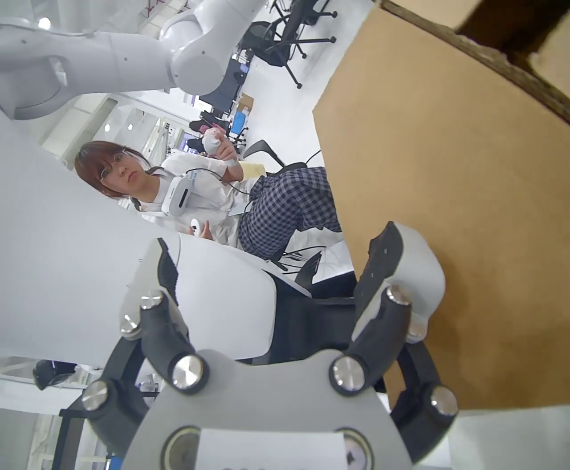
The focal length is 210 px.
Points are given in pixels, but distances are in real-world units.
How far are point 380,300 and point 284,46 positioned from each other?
109.01 inches

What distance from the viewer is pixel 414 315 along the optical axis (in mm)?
74

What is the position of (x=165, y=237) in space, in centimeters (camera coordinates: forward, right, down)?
(31.5, -16.4, 1.8)

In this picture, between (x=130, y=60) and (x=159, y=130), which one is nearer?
(x=130, y=60)

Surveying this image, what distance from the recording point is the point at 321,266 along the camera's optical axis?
31.43 inches

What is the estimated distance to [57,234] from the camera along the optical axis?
0.713 feet

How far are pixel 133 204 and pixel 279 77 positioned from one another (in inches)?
124.58

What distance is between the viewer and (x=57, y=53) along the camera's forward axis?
10.98 inches

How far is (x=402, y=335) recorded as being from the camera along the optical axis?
0.063m

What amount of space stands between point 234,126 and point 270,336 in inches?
177.51

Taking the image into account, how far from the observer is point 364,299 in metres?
0.085

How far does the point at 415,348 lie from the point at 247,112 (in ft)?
16.010

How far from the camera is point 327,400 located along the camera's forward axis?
1.99 inches

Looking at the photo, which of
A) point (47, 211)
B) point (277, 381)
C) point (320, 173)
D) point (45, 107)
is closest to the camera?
point (277, 381)

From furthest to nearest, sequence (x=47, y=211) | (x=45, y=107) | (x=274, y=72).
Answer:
1. (x=274, y=72)
2. (x=45, y=107)
3. (x=47, y=211)

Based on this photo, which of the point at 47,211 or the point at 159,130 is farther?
the point at 159,130

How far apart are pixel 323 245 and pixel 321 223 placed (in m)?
0.192

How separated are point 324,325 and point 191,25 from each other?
0.755 m

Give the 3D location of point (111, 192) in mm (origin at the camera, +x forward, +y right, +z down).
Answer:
(748, -590, -119)

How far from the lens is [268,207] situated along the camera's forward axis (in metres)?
0.713

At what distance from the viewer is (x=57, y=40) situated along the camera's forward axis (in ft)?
0.901

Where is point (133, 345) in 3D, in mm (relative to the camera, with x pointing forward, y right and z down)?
(74, -51, 44)
